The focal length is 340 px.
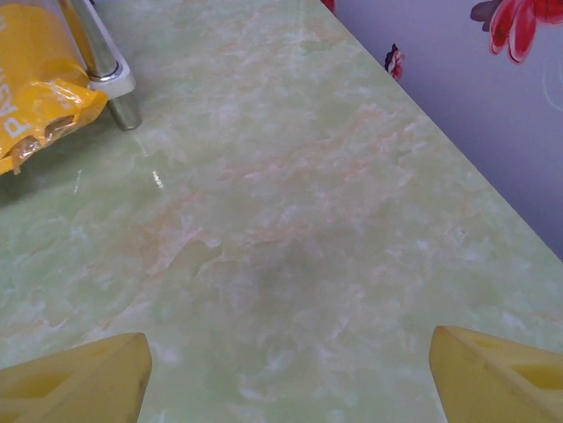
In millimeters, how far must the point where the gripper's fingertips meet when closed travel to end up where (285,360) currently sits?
172

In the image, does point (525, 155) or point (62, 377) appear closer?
point (62, 377)

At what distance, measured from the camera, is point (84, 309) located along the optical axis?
26.3 cm

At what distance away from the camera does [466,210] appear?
31.7 centimetres

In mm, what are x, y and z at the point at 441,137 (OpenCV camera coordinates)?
(167, -79, 362)

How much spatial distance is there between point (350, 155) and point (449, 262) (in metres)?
0.137

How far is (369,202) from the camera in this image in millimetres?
319

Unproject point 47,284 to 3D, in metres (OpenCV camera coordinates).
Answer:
(-0.190, 0.058, 0.273)

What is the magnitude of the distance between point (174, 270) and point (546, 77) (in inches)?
13.71

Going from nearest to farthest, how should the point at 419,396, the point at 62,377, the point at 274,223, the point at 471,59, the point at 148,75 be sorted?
the point at 62,377, the point at 419,396, the point at 274,223, the point at 471,59, the point at 148,75

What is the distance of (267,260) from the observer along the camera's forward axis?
288mm

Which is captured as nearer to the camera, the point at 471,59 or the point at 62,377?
the point at 62,377

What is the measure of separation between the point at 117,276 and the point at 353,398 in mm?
204

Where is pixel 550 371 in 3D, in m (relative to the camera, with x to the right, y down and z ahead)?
(0.055, 0.033, 0.070)

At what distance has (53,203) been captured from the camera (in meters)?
0.311

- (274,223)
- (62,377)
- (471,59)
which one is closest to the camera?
(62,377)

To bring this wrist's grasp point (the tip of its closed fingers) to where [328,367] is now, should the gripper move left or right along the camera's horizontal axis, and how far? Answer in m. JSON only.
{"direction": "right", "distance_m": 0.031}

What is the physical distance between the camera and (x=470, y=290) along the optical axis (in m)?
0.279

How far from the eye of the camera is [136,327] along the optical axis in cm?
25.8

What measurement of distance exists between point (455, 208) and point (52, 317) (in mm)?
353

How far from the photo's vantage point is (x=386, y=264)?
11.35 inches

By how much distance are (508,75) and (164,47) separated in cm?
38.4

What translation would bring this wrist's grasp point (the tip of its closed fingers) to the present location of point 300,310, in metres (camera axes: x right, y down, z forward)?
(0.011, 0.040, 0.174)

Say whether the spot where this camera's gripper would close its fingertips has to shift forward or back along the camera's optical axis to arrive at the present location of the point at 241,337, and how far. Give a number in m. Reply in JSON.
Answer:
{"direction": "forward", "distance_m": 0.163}

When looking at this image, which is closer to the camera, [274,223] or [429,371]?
[429,371]

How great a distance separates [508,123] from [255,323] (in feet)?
0.989

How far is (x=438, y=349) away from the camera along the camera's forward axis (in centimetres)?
8.9
